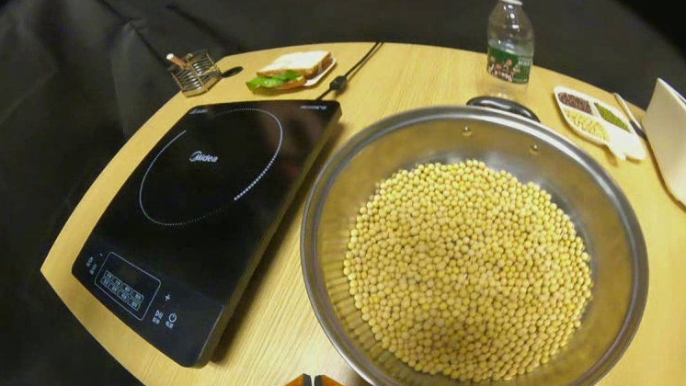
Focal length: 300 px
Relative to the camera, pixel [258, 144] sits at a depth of 35 centimetres.
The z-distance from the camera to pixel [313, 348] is 22 centimetres.
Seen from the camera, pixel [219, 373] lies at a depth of 21 centimetres.
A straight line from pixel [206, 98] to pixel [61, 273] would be 54 centimetres long.
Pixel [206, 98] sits 65 centimetres from the camera.
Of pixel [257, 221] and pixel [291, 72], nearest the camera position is pixel [257, 221].
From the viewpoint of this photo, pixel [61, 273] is 37 centimetres away.
